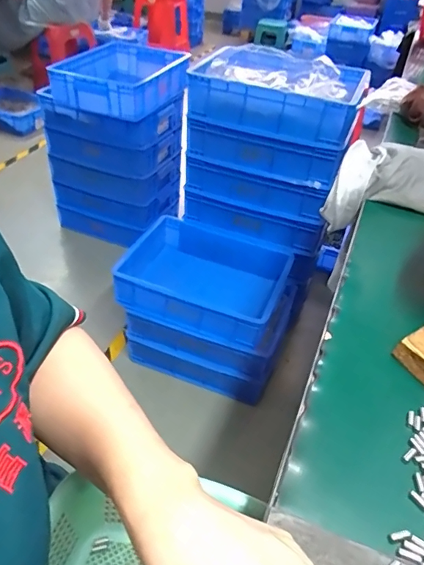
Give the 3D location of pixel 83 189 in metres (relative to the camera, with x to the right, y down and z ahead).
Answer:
(-0.453, -0.327, 1.594)

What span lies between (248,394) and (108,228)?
0.818 meters

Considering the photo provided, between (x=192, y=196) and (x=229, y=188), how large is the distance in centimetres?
11.2

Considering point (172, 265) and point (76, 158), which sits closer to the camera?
point (172, 265)

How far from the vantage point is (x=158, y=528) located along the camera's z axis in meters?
0.231

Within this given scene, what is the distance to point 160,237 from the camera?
4.236 feet

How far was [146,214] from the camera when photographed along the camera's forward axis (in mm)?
1568

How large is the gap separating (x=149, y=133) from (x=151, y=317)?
0.580 meters

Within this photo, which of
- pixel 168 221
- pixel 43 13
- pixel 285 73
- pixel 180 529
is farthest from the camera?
pixel 43 13

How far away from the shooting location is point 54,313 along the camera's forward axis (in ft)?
1.129

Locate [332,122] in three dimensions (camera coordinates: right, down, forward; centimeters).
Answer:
(27.3, -36.0, 102.3)

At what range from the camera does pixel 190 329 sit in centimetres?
114.5

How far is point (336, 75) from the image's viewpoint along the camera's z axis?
1088mm

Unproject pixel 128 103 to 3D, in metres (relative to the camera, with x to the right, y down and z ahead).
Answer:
(-0.234, -0.502, 1.273)

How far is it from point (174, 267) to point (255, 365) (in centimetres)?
34.0

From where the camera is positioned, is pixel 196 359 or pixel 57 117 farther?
pixel 57 117

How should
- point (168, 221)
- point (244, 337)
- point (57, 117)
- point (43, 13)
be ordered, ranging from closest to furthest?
point (244, 337) < point (168, 221) < point (57, 117) < point (43, 13)

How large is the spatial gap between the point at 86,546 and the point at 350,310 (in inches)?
12.67

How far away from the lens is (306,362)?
133.1 centimetres

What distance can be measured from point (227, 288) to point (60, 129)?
0.817 meters

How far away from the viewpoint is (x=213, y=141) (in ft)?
3.792

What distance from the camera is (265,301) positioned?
3.782 feet

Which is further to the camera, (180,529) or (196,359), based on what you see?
(196,359)
